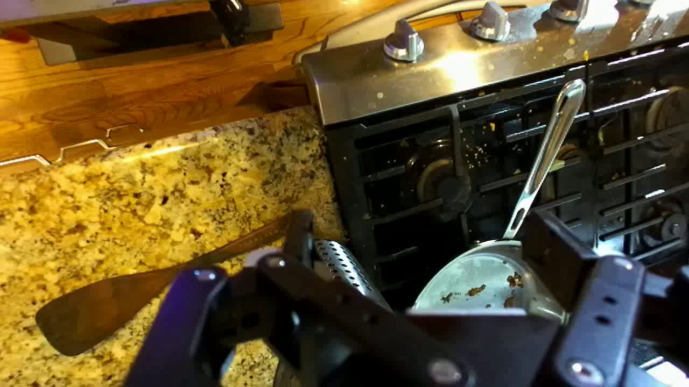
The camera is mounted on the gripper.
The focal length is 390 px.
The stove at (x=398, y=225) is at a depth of 55.0 centimeters.
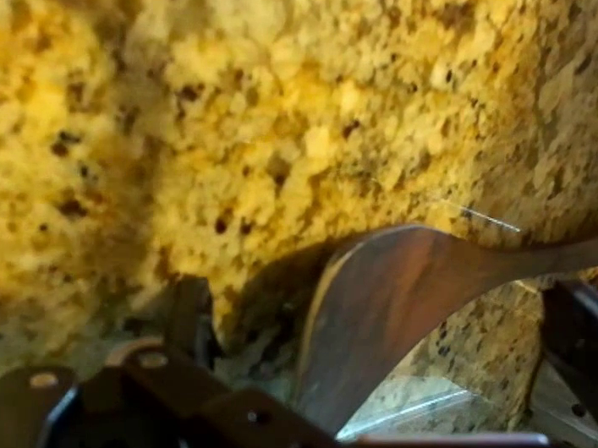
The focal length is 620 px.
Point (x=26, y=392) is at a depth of 10.2 centimeters.
